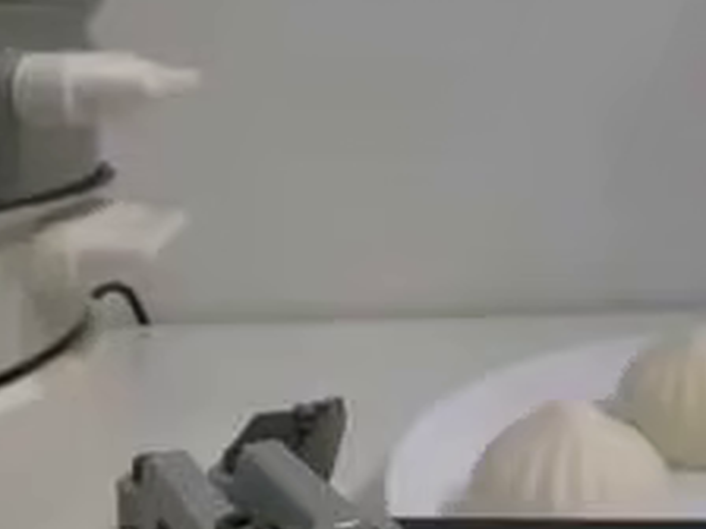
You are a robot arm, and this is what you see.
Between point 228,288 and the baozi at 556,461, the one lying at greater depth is point 228,288.
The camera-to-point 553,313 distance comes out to twenty-seven inches.
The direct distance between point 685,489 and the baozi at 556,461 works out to four inches.
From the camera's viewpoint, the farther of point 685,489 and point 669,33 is point 669,33.
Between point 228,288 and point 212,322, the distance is one inch.
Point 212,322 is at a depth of twenty-eight inches.
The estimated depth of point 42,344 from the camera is fifteen inches.
